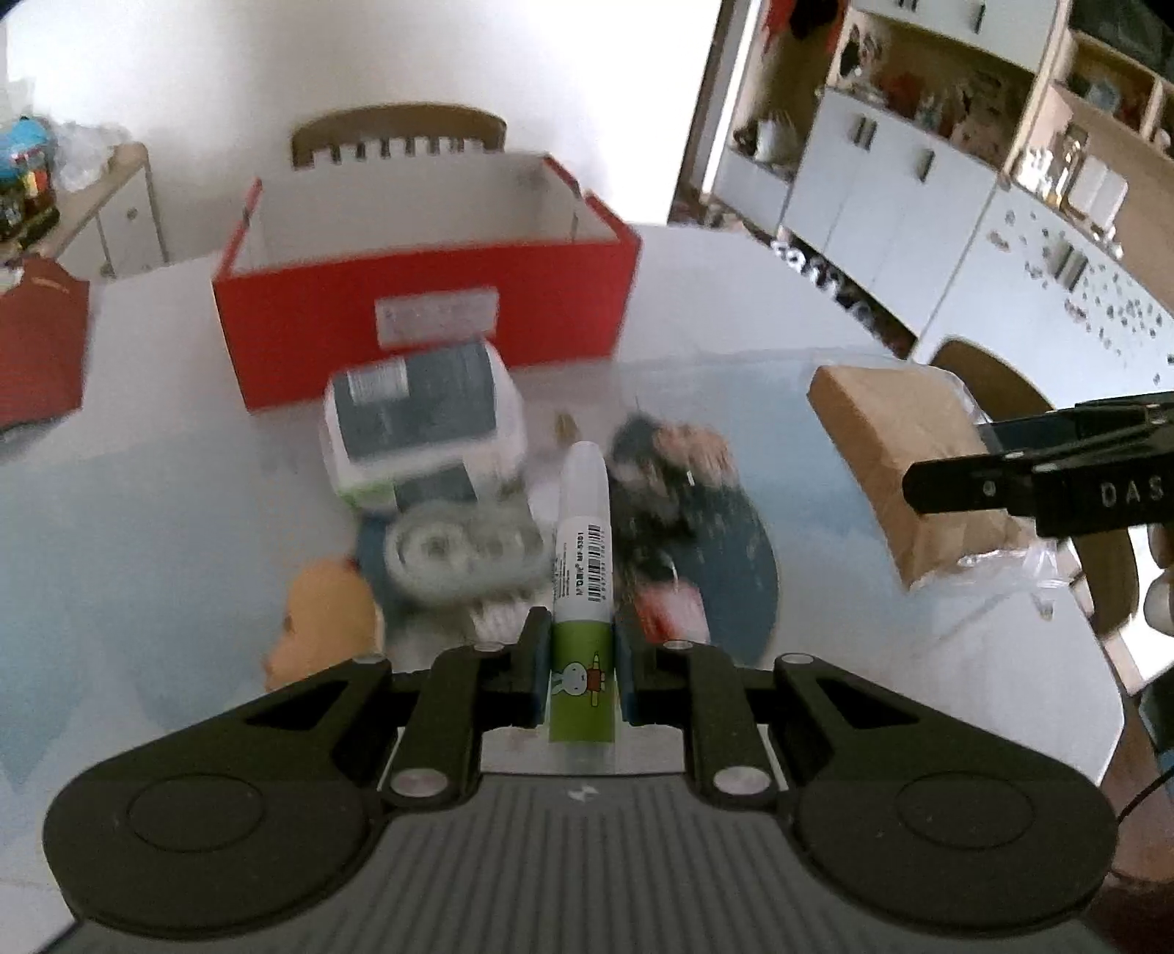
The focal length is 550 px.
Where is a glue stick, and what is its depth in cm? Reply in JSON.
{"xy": [580, 641], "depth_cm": 13.9}
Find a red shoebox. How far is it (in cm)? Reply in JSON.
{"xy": [352, 263], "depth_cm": 28.3}
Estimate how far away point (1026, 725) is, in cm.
26.0
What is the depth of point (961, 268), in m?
1.589
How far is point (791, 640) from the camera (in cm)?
28.9
